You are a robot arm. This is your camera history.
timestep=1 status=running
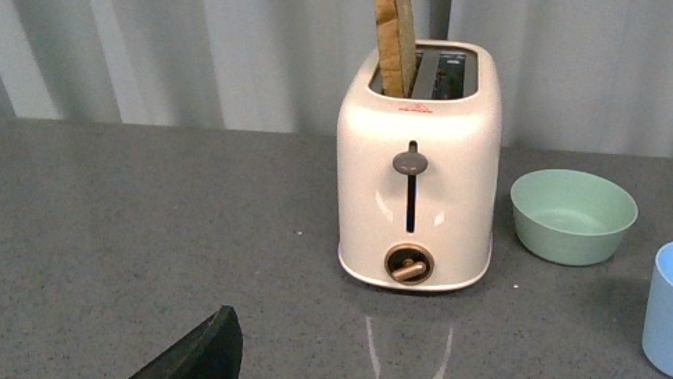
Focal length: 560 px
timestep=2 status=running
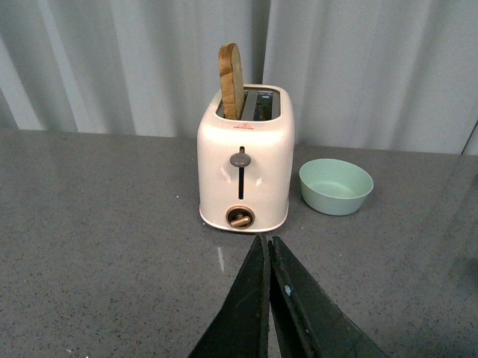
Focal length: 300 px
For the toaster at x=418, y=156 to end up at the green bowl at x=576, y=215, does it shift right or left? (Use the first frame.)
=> right
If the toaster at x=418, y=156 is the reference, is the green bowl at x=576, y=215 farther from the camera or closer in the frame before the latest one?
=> farther
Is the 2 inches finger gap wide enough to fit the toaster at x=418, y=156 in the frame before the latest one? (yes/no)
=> no
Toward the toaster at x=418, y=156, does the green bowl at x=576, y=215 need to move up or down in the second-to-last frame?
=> up
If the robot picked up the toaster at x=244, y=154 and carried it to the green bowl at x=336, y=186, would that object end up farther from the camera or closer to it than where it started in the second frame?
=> farther
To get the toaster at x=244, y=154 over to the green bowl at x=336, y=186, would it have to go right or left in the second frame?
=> right
